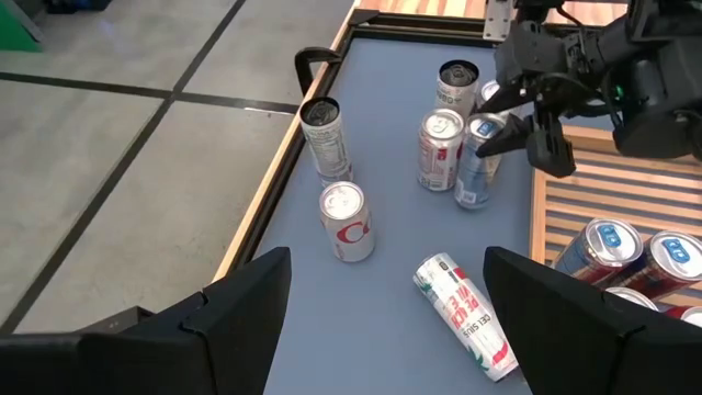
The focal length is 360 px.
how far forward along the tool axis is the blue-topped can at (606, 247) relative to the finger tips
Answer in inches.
It's 9.0 in.
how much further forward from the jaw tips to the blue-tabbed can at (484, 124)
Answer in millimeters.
Roughly 336 mm ahead of the tips.
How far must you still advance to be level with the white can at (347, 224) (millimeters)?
304 mm ahead.
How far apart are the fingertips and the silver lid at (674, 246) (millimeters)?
396 mm in a straight line.
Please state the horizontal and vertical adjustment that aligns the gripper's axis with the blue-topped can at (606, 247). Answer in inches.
You'd move 9.7 in right and 4.4 in down.
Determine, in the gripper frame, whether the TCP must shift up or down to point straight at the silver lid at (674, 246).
Shift down.
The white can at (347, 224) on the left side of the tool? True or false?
true
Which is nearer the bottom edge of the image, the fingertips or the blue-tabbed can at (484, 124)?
The fingertips are closer to the bottom edge than the blue-tabbed can at (484, 124).
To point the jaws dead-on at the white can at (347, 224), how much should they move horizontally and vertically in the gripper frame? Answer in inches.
Go 0.8 in left and 4.7 in down.
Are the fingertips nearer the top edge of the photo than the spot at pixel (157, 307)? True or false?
True.
